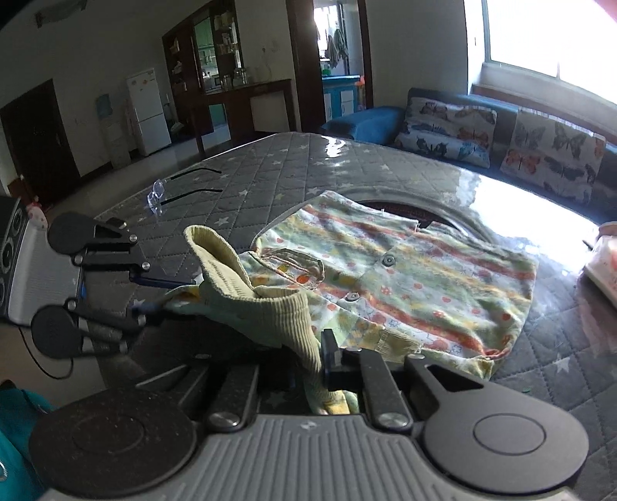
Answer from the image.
1. What's the camera depth reading for the small shirt at pixel (417, 278)? Report lengths in millimeters. No need to be exact. Answer in JSON.
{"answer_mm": 326}
2. depth from camera for the quilted counter at pixel (293, 166)
Report lengths in millimeters. No need to be exact. Answer in JSON.
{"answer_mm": 647}
3. Depth to pixel (277, 32), please. Report lengths in millimeters. No need to be exact. Answer in JSON.
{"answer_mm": 2446}
4. Need depth of pixel (184, 115) from the camera. Report lengths in millimeters. No need to be exact. Answer in JSON.
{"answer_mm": 4103}
5. Is pixel (122, 350) or pixel (108, 190) the nearer one? Answer in JSON.
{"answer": "pixel (122, 350)"}
6. Estimate the camera's range to pixel (475, 266). Report lengths in millimeters. No need to be exact. Answer in JSON.
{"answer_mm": 332}
7. Estimate how far from the lens pixel (536, 323) is. Report lengths in millimeters. No need to be exact. Answer in JSON.
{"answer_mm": 251}
8. Camera-to-pixel (199, 79) range? Report lengths in millimeters. No need to be exact. Answer in JSON.
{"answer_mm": 3721}
